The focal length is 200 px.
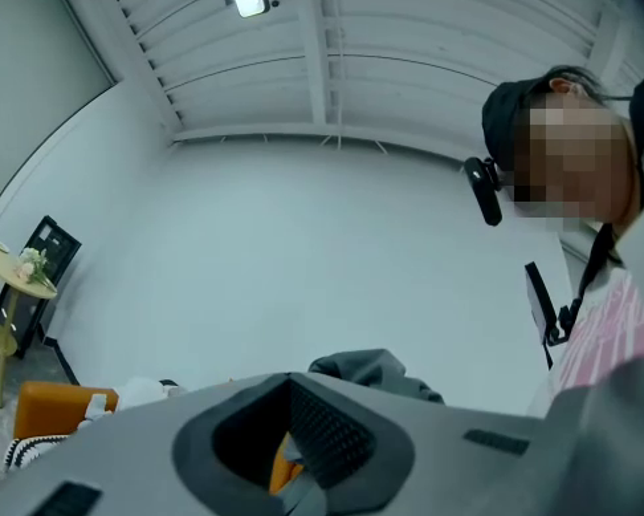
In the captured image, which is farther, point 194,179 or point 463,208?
point 194,179

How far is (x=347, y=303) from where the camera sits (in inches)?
33.63

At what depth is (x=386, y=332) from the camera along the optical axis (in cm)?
78.8

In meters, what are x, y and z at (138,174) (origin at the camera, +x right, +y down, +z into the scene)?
(-1.720, -0.876, 1.376)

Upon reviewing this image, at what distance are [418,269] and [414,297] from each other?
14.8cm

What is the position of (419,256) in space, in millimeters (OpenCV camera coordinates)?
(486, -12, 979)

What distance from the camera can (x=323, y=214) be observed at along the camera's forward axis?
1122mm

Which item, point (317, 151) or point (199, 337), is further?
point (317, 151)

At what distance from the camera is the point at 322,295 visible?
87.3cm

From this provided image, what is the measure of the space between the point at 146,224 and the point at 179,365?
1.12m

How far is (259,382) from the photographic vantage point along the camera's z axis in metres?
0.09

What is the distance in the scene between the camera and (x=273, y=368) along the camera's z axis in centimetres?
70.4

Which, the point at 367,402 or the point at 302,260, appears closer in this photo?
the point at 367,402

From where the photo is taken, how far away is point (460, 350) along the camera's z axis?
74.0 cm

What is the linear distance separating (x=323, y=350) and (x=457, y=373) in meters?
0.57

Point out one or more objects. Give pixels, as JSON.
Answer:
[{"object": "grey cloth", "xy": [370, 370]}]

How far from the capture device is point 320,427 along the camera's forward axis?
74 mm

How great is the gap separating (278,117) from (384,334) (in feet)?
5.85
